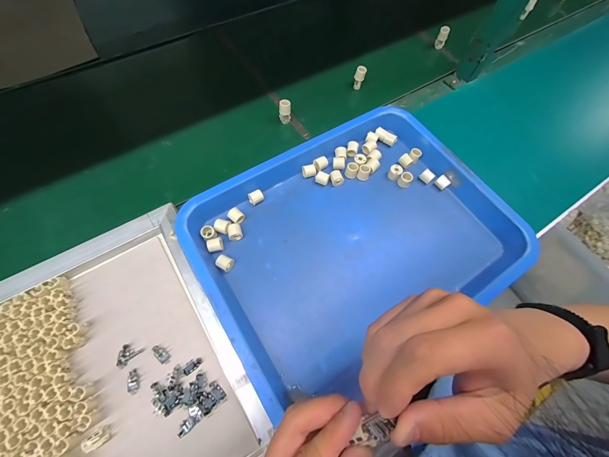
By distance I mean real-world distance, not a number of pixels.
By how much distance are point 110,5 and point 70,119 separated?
1.546 ft

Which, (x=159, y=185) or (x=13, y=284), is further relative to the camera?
(x=159, y=185)

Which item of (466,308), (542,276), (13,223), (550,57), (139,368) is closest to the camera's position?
(466,308)

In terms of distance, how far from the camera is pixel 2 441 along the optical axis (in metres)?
0.280

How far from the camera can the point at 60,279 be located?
352 millimetres

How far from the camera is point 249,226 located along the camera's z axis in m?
0.413

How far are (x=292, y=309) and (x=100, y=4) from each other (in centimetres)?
97.4

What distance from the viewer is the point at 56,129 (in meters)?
0.512

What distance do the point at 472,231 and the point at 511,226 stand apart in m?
0.050

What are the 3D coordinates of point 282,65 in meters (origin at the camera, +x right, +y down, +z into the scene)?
(-0.058, -0.434, 0.716)

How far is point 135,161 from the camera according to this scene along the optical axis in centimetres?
45.7

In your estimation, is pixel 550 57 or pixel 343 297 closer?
pixel 343 297

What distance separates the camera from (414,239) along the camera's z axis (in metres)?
0.414

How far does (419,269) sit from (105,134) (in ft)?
2.249

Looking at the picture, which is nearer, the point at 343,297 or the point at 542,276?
the point at 343,297

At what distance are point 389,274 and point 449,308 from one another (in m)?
0.228

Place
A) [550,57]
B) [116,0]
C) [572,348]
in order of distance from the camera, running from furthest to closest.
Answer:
[116,0]
[550,57]
[572,348]

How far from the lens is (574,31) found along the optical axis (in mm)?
678

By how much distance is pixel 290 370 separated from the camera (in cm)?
33.8

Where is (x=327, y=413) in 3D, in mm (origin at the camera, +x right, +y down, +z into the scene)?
(15, 118, 172)

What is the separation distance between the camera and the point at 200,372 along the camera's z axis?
32.9 cm

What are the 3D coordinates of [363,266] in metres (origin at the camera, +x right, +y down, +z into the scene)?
(0.085, 0.054, 0.387)

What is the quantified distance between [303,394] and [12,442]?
1.003ft
